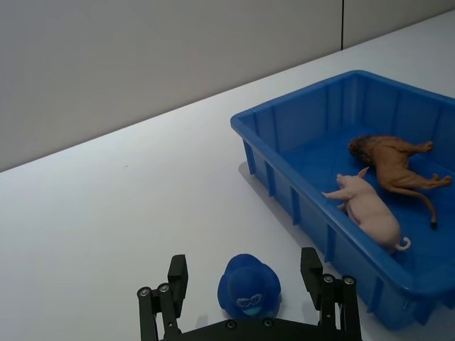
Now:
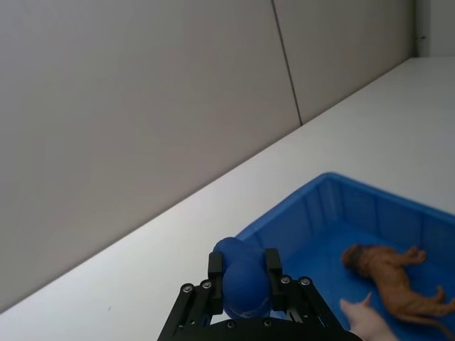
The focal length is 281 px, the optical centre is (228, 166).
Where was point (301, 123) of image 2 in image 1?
[342, 48]
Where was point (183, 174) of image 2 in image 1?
[214, 72]
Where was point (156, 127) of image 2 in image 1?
[196, 15]
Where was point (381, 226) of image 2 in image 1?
[396, 125]
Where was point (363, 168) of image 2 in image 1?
hidden
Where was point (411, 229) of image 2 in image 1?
[426, 124]
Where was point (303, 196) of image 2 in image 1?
[326, 84]
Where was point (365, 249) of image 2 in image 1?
[374, 137]
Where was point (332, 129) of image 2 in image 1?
[373, 56]
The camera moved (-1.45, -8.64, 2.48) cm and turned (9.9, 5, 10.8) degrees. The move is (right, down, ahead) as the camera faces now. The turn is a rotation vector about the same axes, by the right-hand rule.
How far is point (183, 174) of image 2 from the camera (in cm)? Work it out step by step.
Match in image 1: (214, 72)
Lens distortion: small
With the camera's turn undone = (214, 72) rotated by (-9.9, -5, -10.8) degrees = (178, 129)
Shift in y = 129 - 174 = -45 px
Pixels from centre = 129 - 166 = -37 px
Depth = (focal length · move down - pixels from centre · move ahead) / shift = (281 · (-8.64) - (-37) · 2.48) / (-45) = (-2427.84 - (-91.76)) / (-45) = -2336.08 / (-45) = 51.9 cm
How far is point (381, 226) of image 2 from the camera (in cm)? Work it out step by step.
Match in image 1: (396, 125)
Lens distortion: small
With the camera's turn undone = (396, 125) rotated by (-9.9, -5, -10.8) degrees = (356, 148)
Shift in y = 148 - 226 = -78 px
Pixels from centre = 148 - 166 = -18 px
Depth = (focal length · move down - pixels from centre · move ahead) / shift = (281 · (-8.64) - (-18) · 2.48) / (-78) = (-2427.84 - (-44.64)) / (-78) = -2383.2 / (-78) = 30.6 cm
